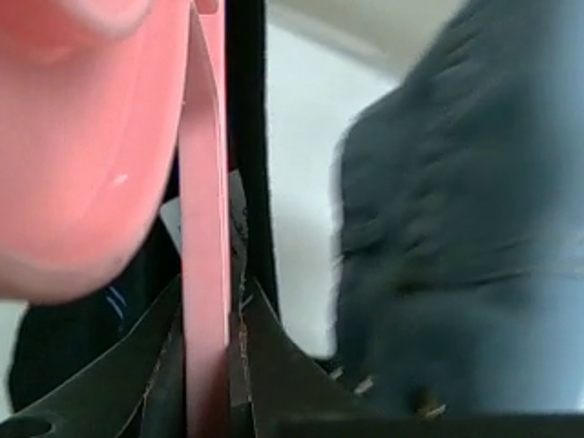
### How far off is point <146, 172> from whoever took this picture, in m?
0.089 m

### If I drew a straight line from the grey-blue garment at <495, 172> to point <466, 358>, how long would it be, in m? Not visible? Then just say "None".
0.070 m

